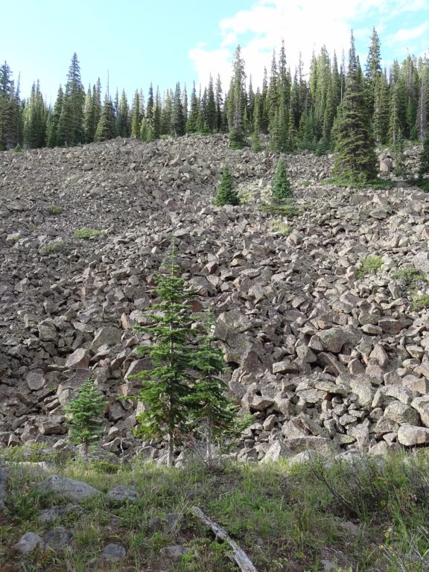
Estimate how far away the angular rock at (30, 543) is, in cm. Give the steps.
Edges: (14, 546), (43, 546)
True size ≈ 30.4 cm
Size in pixels = 43 - 14 = 29 px
Focal length ≈ 390 px
Depth = focal length · true size / size in pixels = 390 · 30.4 / 29 = 408.8 cm
